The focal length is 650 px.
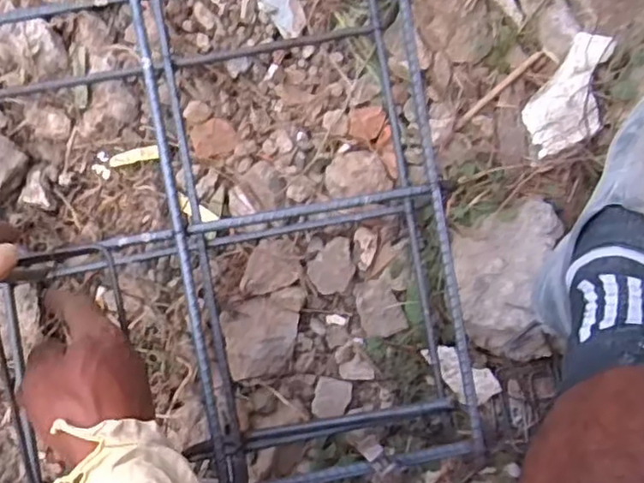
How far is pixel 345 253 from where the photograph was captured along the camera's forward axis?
657 mm

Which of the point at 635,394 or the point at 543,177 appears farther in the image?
the point at 543,177

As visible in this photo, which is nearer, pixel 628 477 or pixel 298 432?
pixel 628 477

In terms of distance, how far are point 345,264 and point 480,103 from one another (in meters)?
0.21

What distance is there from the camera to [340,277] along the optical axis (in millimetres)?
660

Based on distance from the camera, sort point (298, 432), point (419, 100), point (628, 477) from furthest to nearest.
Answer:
point (298, 432) > point (419, 100) > point (628, 477)

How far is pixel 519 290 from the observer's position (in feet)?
2.04

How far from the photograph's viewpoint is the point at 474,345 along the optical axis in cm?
65.7

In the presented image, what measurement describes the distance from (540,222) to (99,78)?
17.77 inches

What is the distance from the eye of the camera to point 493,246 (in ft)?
2.06

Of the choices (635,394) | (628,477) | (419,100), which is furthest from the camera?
(419,100)

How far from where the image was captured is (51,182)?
0.64 metres

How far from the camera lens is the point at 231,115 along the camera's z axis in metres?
0.66

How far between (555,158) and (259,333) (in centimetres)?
34.0

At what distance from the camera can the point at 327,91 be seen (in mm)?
667

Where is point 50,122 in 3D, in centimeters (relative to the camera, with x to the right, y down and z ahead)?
(-26.8, -11.7, 64.1)

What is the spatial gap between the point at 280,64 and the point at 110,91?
0.560 ft

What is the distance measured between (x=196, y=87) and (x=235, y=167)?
0.09 m

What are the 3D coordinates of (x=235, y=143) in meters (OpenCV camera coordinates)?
(-0.088, -0.100, 0.662)

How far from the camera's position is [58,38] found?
63.9cm

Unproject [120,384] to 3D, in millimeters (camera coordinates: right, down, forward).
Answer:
(-120, 85, 388)

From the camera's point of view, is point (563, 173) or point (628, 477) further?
point (563, 173)

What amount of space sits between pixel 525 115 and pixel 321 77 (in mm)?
208
